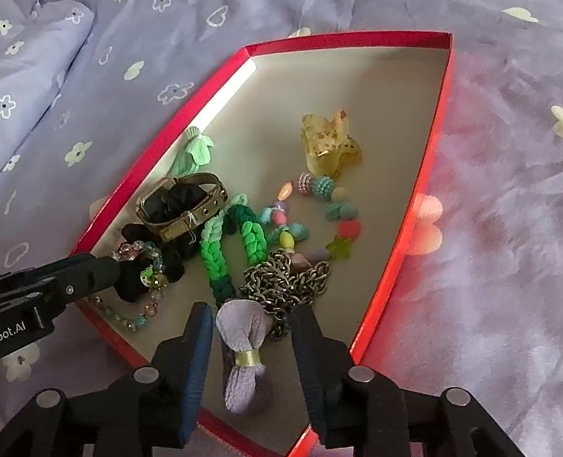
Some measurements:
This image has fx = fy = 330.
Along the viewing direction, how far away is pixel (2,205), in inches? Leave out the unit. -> 14.1
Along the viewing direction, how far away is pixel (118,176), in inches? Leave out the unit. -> 11.1
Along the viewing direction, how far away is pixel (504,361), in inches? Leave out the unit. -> 4.1
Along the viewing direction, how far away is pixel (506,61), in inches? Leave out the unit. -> 7.5
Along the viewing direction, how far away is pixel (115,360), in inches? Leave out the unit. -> 6.6
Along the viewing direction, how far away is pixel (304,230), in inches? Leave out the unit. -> 6.9
